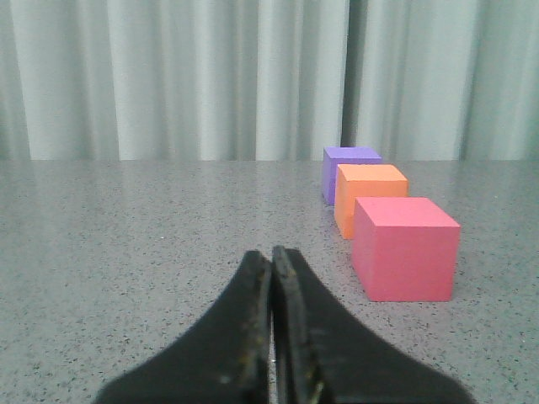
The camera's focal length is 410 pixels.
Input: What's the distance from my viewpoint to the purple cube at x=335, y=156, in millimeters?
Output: Approx. 495 mm
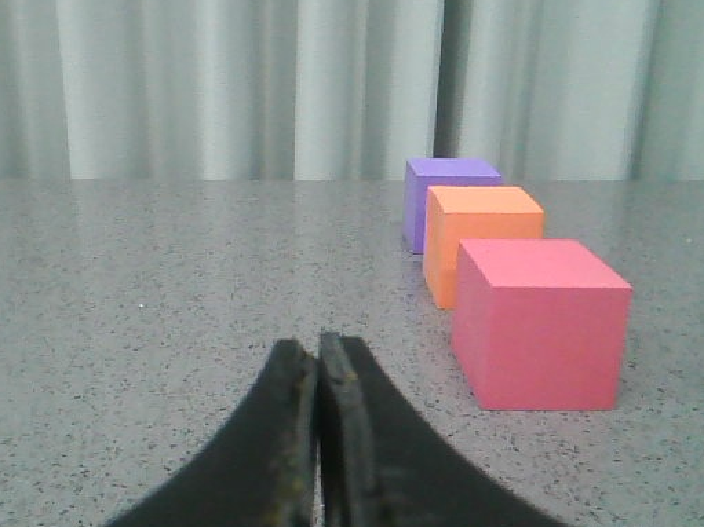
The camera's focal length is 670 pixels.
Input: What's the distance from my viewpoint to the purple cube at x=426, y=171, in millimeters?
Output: Approx. 496 mm
